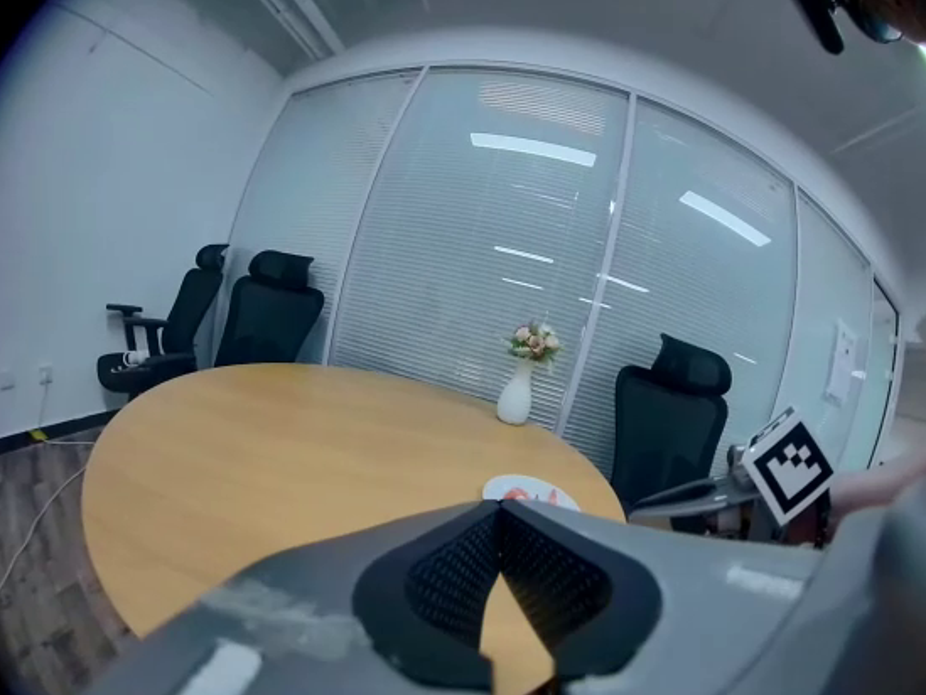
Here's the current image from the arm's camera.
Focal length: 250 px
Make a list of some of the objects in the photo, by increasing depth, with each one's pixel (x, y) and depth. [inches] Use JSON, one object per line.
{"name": "white plate", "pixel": [500, 486], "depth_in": 15.0}
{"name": "flower bouquet", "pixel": [533, 343], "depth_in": 27.0}
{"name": "white vase", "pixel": [515, 398], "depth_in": 29.0}
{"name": "black office chair", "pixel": [672, 415], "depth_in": 29.5}
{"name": "black office chair", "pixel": [274, 309], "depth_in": 36.8}

